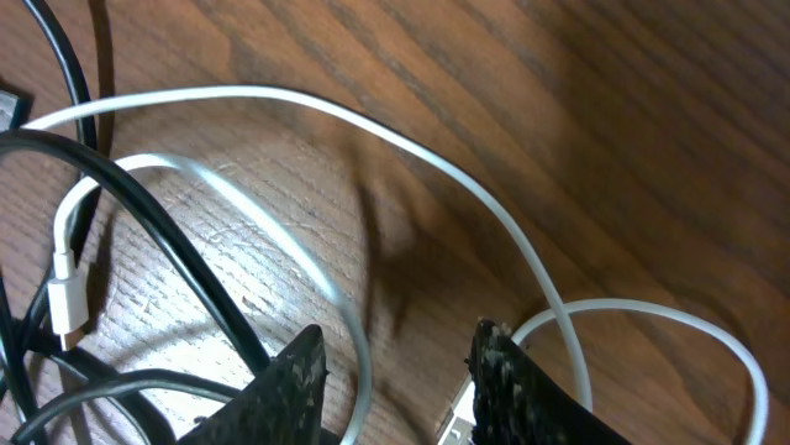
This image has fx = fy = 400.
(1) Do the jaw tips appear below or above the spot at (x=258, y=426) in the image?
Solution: The jaw tips appear above the spot at (x=258, y=426) in the image.
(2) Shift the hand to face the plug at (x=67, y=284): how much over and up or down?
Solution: For the TCP to aim directly at the plug at (x=67, y=284), the required in-plane correction is 9.6 cm left and 0.5 cm up.
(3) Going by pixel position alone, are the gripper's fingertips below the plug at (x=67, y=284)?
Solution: Yes.
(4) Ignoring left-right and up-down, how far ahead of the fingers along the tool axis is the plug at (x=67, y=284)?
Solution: To be level with the plug at (x=67, y=284), the gripper must still advance 2.7 cm.
